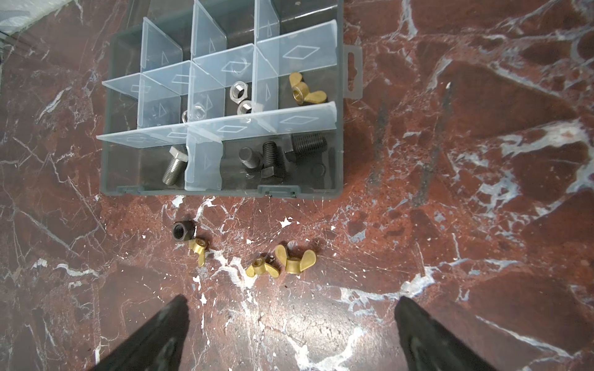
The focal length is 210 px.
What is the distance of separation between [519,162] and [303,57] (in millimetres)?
203

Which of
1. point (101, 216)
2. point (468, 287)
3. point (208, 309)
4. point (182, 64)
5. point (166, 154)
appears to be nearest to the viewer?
point (468, 287)

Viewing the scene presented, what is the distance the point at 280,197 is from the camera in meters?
0.189

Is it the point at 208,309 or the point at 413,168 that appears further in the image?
the point at 208,309

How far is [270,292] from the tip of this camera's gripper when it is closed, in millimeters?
151

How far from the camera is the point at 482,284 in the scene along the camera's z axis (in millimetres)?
171

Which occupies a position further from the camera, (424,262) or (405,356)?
(424,262)

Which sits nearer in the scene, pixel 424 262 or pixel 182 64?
pixel 424 262

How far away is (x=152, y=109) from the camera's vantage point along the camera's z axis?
0.251m

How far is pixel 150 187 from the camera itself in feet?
0.988

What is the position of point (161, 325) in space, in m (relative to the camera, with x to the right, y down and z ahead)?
(-0.047, 0.047, 0.076)

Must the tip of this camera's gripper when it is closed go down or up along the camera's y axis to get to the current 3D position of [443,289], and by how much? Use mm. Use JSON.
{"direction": "down", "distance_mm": 32}

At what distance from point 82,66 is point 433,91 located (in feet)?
1.820

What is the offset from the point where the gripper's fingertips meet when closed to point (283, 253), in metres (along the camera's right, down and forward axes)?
(-0.005, 0.016, 0.128)

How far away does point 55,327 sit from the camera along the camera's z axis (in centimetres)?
36.0

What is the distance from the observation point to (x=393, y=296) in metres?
0.192

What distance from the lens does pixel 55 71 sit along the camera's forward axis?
41.0 centimetres

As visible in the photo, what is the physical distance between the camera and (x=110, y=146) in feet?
0.893

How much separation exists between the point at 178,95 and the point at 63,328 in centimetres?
41.6

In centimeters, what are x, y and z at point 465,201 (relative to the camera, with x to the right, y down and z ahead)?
(15.0, 1.1, 17.8)

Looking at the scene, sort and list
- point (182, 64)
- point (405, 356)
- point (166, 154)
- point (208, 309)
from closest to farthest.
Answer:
point (405, 356) → point (182, 64) → point (208, 309) → point (166, 154)

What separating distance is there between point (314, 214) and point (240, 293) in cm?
12.3

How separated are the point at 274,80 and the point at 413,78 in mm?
137

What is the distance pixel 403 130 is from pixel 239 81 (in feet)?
0.603

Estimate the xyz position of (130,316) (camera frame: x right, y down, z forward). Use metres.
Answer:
(-0.229, 0.174, 0.302)

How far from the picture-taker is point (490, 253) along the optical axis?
0.170m

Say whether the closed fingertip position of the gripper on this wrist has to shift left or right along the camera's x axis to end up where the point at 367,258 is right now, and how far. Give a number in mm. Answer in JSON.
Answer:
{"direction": "right", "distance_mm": 76}
